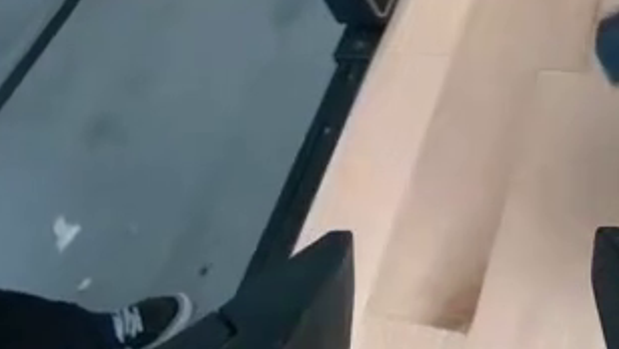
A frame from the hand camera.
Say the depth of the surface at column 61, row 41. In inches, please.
~80.6 inches
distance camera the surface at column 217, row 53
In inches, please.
~68.0 inches
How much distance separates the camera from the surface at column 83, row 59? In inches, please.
~76.9 inches
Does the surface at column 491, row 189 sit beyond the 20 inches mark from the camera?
nope
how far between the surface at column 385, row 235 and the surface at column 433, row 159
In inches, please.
~1.7 inches
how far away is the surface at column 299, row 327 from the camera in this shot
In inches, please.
~2.9 inches
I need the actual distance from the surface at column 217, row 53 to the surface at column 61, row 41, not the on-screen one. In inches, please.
~23.6 inches
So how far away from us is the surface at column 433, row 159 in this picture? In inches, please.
~11.7 inches
